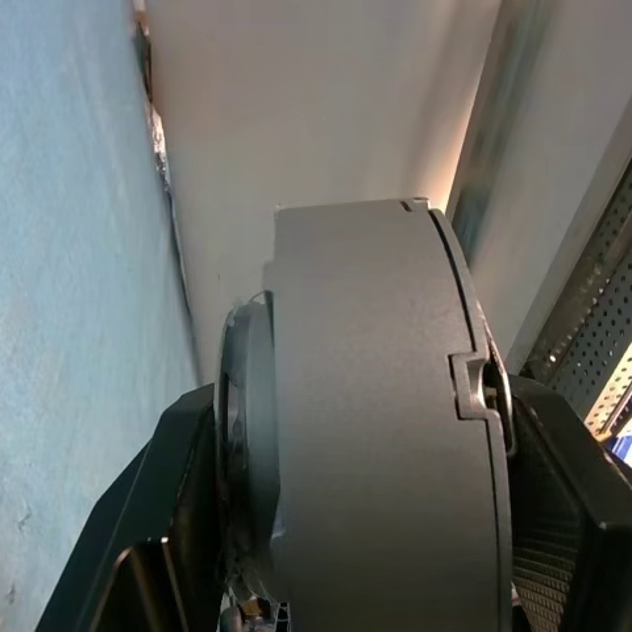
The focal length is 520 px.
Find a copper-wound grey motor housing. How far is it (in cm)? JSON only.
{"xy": [364, 487], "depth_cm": 6.6}
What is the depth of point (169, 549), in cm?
6.4
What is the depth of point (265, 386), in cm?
7.8
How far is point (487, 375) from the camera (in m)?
0.08
